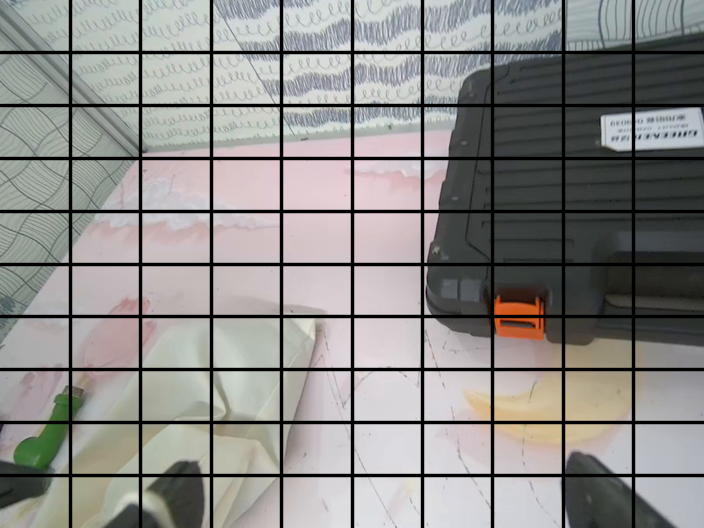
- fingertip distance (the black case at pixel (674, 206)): 0.29 m.
